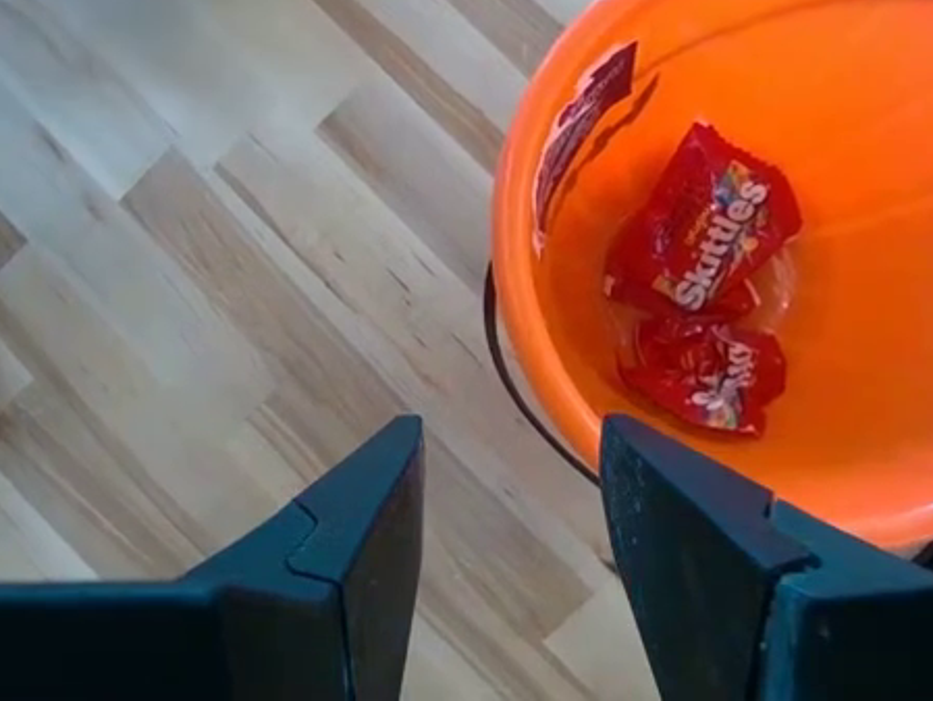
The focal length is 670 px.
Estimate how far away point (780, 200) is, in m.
0.28
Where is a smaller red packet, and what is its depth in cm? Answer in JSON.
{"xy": [709, 371], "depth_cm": 27.3}
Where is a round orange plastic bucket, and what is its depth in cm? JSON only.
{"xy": [898, 69], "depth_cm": 20.3}
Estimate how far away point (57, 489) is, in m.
0.32
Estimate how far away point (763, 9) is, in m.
0.20
